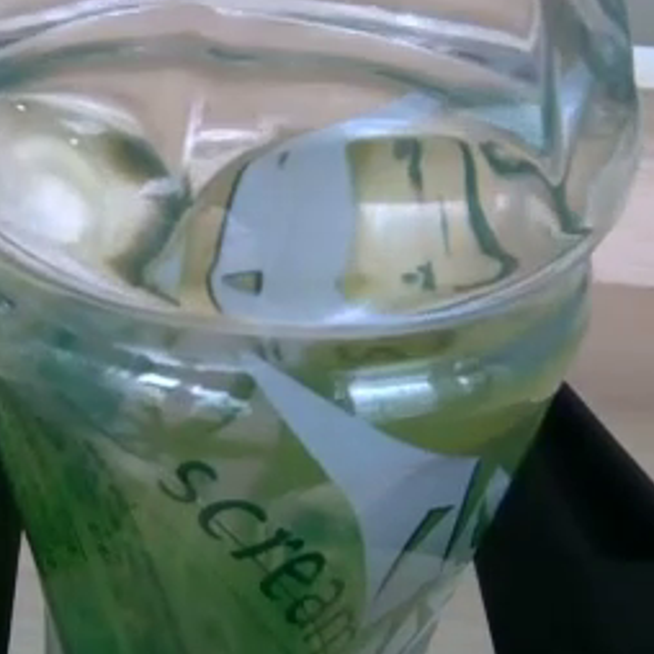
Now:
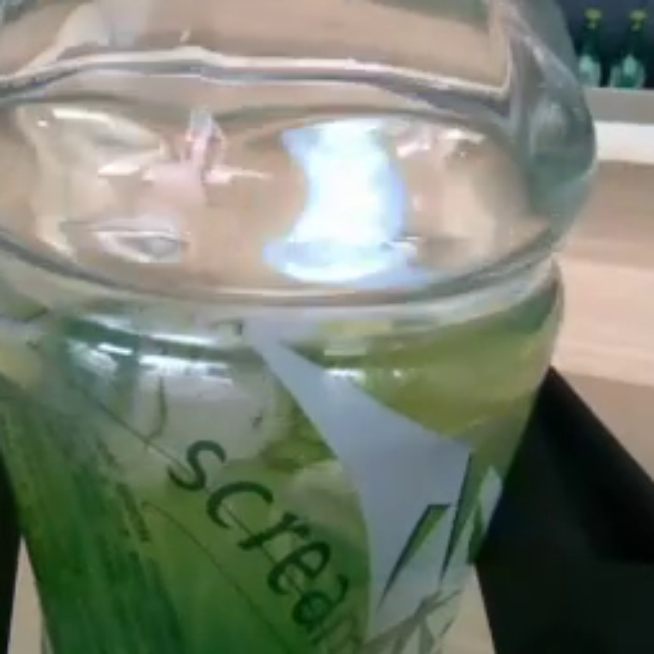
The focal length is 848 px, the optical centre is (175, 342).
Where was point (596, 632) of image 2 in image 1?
on the gripper
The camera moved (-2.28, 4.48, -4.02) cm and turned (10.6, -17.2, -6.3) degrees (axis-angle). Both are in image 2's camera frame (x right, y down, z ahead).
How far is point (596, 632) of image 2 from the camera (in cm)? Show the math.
In image 1: it moves with the camera, so can't triangulate
Depth ≈ 7.3 cm
